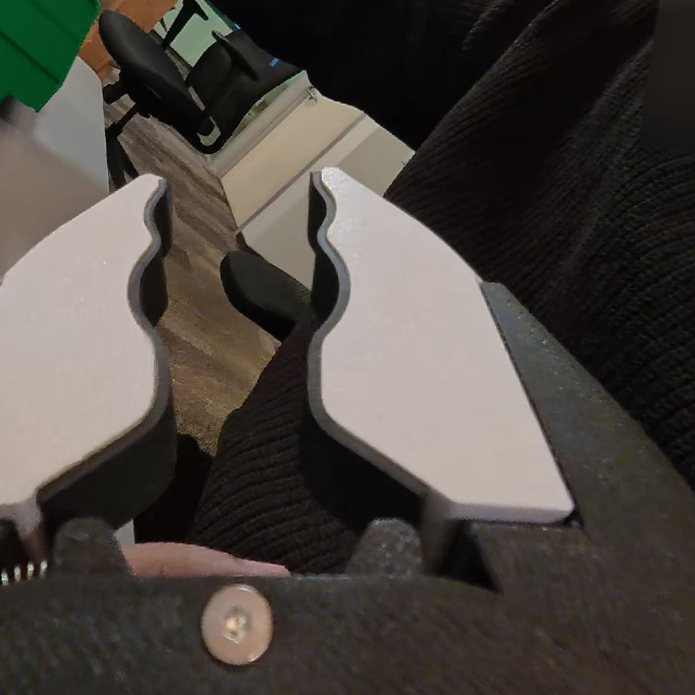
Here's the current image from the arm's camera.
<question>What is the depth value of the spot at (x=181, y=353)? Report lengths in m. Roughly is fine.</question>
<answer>1.95 m.</answer>
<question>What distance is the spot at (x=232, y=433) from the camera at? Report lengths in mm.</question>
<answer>333 mm.</answer>
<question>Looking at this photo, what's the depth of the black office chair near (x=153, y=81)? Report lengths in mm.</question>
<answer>1734 mm.</answer>
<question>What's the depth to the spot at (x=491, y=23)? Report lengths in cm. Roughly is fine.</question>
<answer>37 cm.</answer>
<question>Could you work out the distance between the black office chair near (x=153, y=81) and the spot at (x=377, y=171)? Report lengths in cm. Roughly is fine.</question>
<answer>169 cm.</answer>
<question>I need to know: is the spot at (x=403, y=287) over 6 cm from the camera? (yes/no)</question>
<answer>Yes.</answer>
